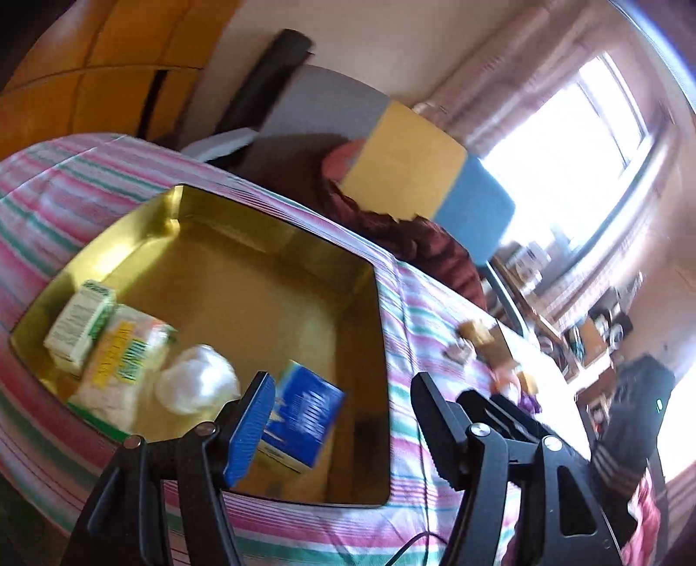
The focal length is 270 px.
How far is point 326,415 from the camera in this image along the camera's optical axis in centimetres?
18.4

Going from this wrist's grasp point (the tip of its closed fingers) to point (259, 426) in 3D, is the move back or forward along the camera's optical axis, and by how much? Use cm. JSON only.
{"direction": "back", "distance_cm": 3.8}

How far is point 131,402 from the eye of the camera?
0.406ft

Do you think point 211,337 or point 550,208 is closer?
point 211,337

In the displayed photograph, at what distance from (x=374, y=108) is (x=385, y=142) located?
143mm

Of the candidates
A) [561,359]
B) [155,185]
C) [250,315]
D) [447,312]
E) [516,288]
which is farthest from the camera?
[561,359]

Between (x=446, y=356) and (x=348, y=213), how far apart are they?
47.4 centimetres

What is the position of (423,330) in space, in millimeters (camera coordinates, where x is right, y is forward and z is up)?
(126, 397, -40)

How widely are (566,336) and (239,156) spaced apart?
235.6 centimetres

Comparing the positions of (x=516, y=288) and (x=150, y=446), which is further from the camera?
(x=516, y=288)

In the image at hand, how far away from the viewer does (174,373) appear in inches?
5.50

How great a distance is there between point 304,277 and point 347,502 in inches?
10.09

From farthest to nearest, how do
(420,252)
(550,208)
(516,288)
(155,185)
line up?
1. (550,208)
2. (516,288)
3. (420,252)
4. (155,185)

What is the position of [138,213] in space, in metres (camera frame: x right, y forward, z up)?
(-0.207, 0.203, 0.092)

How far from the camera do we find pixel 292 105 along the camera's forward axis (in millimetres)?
766

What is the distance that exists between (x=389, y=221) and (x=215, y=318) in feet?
2.501

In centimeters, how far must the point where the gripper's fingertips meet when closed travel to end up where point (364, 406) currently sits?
9.9

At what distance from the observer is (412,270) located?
20.83 inches

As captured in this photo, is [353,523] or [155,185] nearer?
[353,523]

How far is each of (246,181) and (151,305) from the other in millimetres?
338

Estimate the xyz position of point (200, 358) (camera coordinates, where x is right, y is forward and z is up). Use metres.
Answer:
(-0.098, 0.164, -0.038)

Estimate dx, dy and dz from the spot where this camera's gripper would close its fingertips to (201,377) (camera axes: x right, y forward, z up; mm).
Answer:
(-91, 21, -13)

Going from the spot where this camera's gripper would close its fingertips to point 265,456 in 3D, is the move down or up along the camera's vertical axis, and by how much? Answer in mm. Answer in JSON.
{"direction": "down", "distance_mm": 76}

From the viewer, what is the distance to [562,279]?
140.3 cm

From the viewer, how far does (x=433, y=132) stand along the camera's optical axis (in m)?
0.845

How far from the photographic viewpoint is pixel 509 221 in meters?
1.034

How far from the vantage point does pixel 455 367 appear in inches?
14.57
